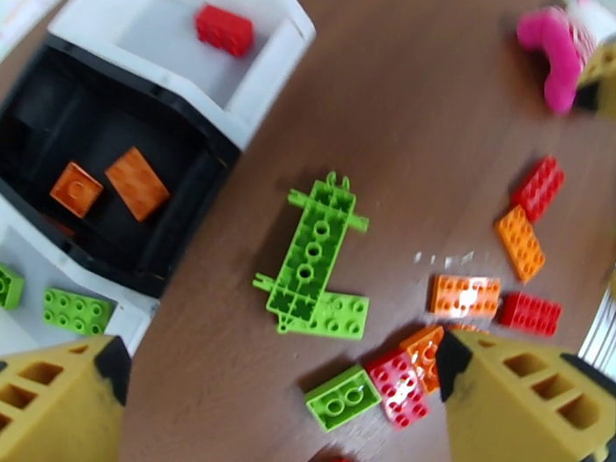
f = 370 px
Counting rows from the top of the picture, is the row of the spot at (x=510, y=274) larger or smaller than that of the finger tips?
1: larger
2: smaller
2: smaller
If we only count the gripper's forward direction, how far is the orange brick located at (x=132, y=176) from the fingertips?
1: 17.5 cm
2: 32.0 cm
1: 17.5 cm
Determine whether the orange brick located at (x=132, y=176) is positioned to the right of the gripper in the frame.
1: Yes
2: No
2: No
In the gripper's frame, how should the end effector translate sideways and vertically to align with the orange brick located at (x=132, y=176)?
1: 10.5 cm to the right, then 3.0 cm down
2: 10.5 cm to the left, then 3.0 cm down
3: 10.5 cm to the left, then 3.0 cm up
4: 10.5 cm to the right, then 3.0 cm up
2: 10.5 cm to the left, then 3.0 cm down
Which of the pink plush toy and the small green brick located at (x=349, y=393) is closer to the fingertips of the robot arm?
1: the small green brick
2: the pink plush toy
1: the small green brick
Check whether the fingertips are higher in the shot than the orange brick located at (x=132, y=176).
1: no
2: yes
1: no
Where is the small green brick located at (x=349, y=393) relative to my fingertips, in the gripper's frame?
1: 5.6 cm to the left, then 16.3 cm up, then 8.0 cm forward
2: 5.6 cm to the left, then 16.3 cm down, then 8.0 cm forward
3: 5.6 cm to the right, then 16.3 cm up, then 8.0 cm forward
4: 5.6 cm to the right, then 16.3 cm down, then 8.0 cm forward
4: 5.6 cm to the right, then 16.3 cm down, then 8.0 cm forward
